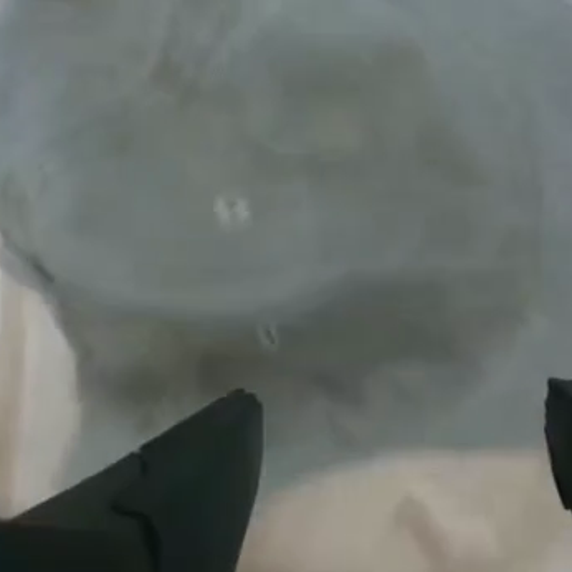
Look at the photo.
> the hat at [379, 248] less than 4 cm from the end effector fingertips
no
